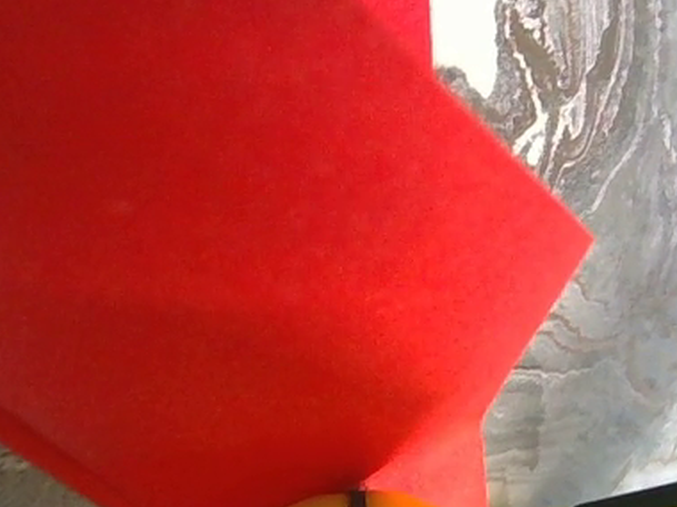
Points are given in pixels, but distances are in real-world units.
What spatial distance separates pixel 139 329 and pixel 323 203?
0.021 metres

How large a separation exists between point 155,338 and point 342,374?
0.081ft

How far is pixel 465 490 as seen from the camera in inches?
4.46

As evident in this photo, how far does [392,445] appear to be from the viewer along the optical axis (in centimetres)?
9.1

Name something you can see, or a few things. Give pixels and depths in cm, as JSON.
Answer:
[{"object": "red paper", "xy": [125, 160], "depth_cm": 5.5}]

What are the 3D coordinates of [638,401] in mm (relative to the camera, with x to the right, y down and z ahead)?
(77, 38, 178)

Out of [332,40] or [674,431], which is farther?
[674,431]

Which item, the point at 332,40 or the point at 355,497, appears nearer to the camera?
the point at 332,40

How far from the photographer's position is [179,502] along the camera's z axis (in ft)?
0.233

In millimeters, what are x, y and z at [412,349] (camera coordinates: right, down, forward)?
(9, 12, 86)

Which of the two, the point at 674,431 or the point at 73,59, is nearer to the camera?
the point at 73,59

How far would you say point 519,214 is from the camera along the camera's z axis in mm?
93

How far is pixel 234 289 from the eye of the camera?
0.066m

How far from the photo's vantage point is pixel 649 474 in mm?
210

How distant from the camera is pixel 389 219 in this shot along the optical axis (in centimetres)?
7.6

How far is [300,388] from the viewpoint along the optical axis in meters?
0.076

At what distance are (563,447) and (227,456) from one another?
99 millimetres

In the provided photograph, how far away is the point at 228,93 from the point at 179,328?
0.84 inches
